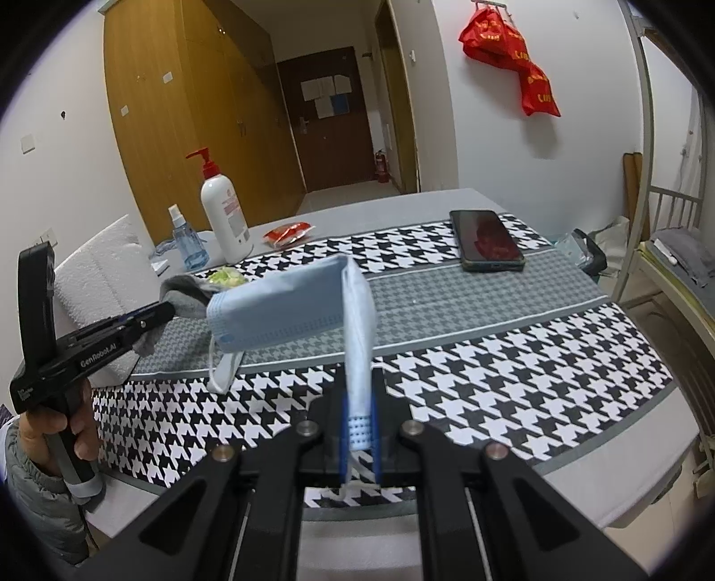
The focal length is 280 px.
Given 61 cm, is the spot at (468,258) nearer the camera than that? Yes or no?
yes
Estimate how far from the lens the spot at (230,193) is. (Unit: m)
about 0.377 m
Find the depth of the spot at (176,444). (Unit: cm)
about 17.1 cm
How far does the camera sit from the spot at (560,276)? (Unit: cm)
about 25.1 cm
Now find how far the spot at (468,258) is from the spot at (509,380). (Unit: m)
about 0.156 m
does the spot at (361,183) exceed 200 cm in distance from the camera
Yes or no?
yes
